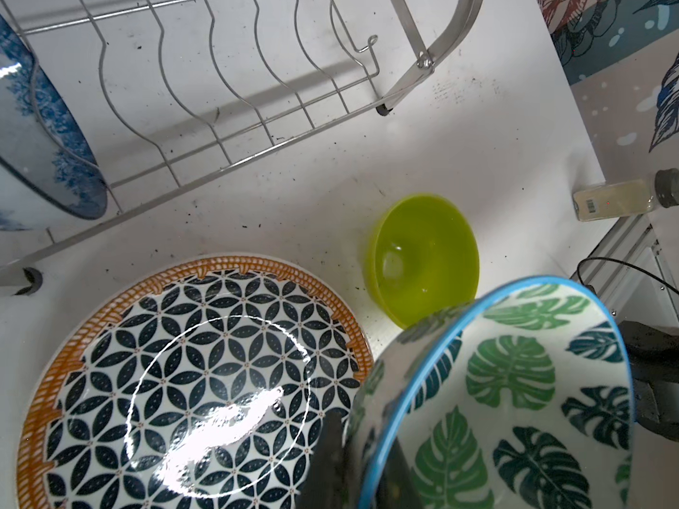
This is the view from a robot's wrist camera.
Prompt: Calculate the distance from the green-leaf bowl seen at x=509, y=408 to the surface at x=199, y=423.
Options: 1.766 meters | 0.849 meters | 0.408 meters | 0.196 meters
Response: 0.196 meters

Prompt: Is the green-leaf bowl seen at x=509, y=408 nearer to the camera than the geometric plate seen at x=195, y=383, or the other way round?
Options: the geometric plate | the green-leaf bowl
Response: the green-leaf bowl

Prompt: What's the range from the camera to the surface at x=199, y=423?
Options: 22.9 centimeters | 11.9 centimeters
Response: 22.9 centimeters

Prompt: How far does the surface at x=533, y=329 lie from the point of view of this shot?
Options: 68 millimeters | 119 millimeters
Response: 119 millimeters

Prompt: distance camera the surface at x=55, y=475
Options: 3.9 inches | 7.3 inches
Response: 7.3 inches

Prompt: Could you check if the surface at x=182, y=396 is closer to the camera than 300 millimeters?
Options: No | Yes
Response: Yes

